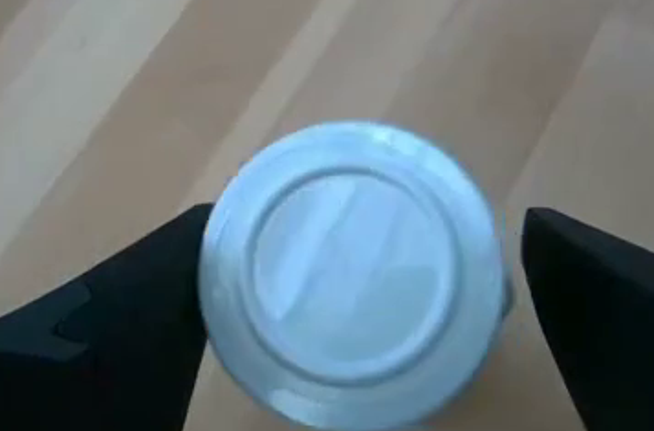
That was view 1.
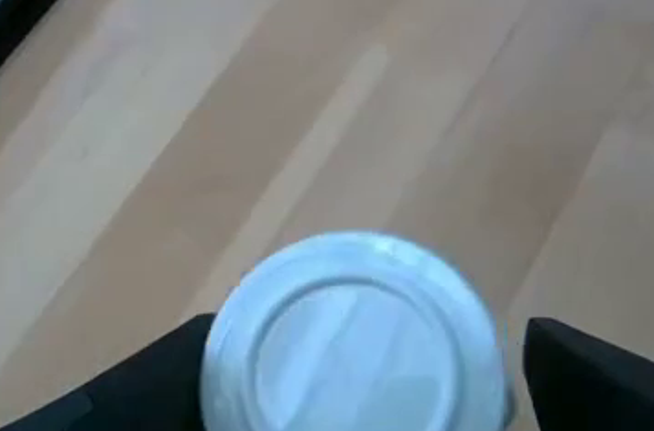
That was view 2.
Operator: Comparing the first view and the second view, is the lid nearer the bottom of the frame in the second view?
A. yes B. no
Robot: A
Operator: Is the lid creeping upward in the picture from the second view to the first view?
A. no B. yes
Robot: B
